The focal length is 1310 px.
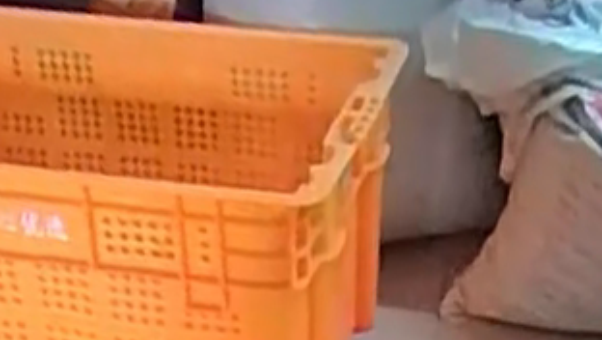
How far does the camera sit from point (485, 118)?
1.71m

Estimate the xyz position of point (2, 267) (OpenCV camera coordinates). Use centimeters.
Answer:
(-28.9, 9.5, 128.2)

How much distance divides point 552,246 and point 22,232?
62.3cm

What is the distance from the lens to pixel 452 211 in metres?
1.77

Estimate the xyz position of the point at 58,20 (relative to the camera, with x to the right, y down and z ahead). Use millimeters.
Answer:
(-279, -172, 1538)

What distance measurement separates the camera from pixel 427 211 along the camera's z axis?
1.79m

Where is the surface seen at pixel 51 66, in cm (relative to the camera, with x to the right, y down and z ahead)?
(-29.8, -12.3, 159.3)

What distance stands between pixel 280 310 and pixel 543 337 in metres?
0.47

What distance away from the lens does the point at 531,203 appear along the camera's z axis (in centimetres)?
154.7

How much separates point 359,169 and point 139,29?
32.0 cm

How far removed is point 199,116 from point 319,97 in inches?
5.80

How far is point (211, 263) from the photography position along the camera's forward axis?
1235 millimetres

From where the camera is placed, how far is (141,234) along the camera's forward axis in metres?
1.23

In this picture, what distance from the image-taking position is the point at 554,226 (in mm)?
1506

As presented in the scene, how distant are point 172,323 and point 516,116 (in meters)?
0.61

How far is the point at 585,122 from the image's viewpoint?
57.90 inches

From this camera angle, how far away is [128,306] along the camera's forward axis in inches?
50.59
